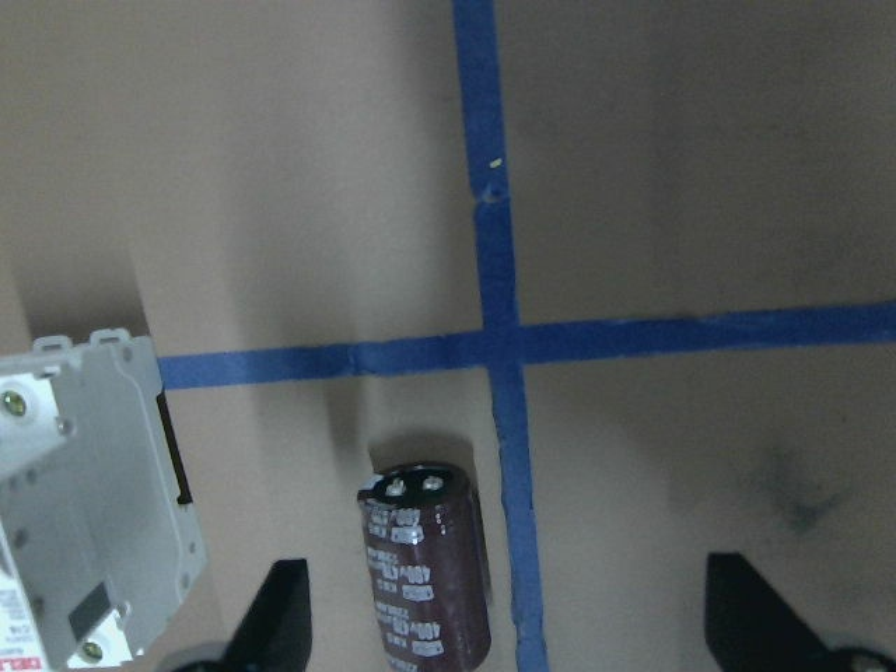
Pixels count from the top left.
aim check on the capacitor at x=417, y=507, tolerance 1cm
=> No.
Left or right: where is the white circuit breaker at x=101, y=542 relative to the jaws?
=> Left.
